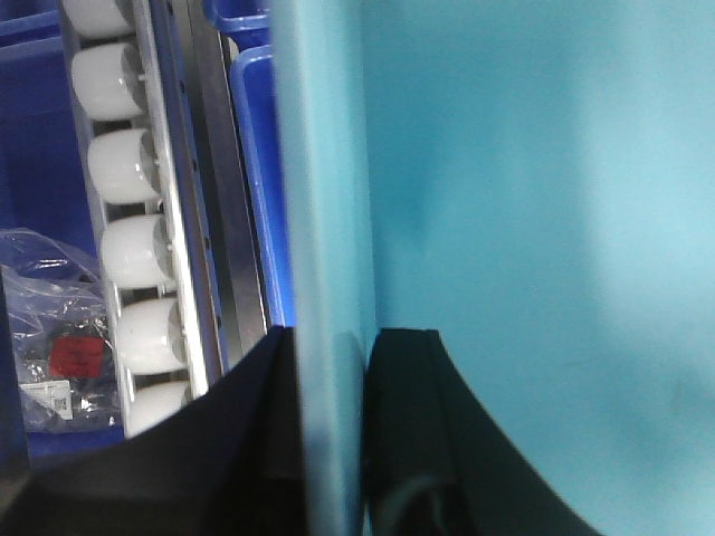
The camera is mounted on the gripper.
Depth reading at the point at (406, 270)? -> 16.9 centimetres.
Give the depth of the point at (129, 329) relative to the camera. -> 22.5 centimetres.
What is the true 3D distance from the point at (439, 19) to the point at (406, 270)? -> 7.5 centimetres.
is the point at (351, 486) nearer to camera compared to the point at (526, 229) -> Yes.
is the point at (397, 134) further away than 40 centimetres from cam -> No.
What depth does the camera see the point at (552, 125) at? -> 15.3 centimetres.
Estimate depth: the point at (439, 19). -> 16.1 centimetres.
